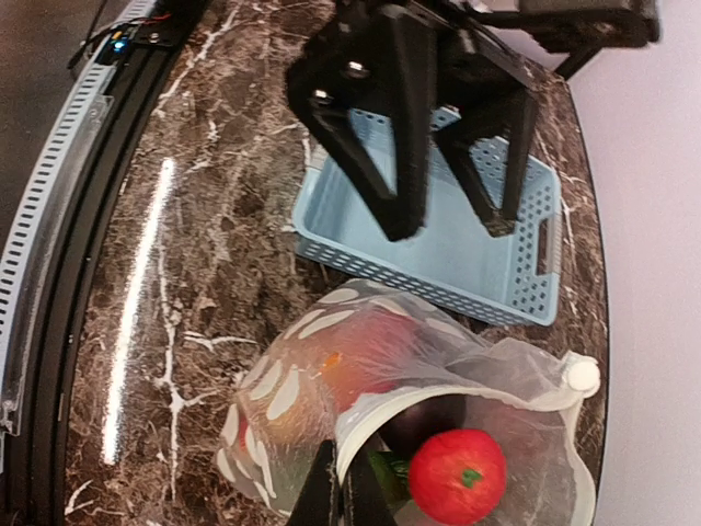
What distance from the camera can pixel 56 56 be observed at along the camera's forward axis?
1.210 feet

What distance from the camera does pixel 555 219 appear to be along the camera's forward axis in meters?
0.40

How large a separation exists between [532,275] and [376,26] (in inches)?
15.12

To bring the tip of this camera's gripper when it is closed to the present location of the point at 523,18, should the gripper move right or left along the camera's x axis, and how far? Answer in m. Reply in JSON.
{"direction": "right", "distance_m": 0.071}

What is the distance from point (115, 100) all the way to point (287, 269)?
307 millimetres

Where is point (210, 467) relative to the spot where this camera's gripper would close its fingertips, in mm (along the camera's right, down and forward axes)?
(-125, 144, 218)

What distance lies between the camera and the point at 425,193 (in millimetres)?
122

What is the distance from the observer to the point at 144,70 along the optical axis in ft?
1.31

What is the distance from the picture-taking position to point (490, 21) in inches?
5.15

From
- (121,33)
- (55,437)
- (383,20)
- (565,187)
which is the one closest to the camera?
(383,20)

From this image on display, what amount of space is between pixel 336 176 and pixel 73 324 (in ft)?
1.08

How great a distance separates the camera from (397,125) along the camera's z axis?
117 mm

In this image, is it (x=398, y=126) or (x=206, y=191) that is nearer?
(x=398, y=126)

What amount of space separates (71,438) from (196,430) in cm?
13.5

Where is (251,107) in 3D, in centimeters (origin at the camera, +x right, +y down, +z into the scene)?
(-10.9, -19.1, 42.6)

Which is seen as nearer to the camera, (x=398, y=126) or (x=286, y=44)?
(x=398, y=126)

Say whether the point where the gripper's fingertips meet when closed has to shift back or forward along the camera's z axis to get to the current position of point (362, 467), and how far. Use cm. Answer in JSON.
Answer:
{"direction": "back", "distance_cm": 1.8}

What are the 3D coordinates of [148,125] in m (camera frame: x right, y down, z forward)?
(-0.227, -0.163, 0.384)

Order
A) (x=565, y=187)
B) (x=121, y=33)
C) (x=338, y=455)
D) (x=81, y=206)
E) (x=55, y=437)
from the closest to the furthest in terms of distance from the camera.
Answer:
(x=338, y=455), (x=55, y=437), (x=81, y=206), (x=121, y=33), (x=565, y=187)

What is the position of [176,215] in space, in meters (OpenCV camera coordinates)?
(-0.172, -0.051, 0.368)

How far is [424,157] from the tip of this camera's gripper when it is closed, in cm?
9.5

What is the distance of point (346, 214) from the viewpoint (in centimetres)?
41.8

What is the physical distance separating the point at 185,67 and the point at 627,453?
844mm

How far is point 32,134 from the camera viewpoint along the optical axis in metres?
0.34

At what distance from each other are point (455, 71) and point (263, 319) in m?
0.29

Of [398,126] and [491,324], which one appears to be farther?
[491,324]

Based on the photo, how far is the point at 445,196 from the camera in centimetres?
46.1
